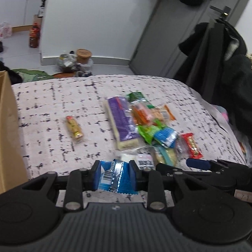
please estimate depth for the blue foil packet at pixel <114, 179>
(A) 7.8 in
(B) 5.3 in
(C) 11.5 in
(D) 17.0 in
(B) 5.3 in
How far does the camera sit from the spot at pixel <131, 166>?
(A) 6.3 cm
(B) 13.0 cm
(B) 13.0 cm
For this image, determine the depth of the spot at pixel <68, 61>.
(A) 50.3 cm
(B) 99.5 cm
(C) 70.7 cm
(B) 99.5 cm
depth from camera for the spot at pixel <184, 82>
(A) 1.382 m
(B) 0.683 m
(B) 0.683 m
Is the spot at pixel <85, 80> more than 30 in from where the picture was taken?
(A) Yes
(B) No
(B) No
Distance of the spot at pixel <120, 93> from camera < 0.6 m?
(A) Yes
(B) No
(A) Yes
